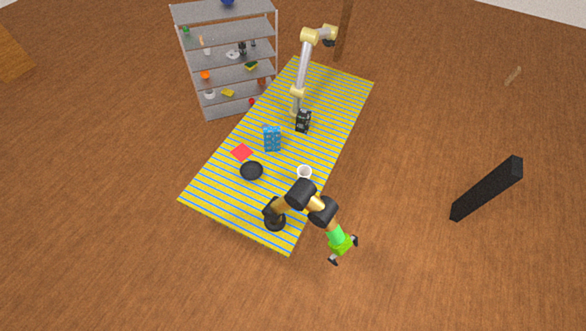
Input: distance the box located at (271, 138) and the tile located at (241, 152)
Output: 20 centimetres
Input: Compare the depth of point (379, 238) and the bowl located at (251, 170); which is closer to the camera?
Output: the bowl located at (251, 170)
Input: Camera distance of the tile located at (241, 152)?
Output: 154 centimetres
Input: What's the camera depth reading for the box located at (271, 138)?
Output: 146 centimetres
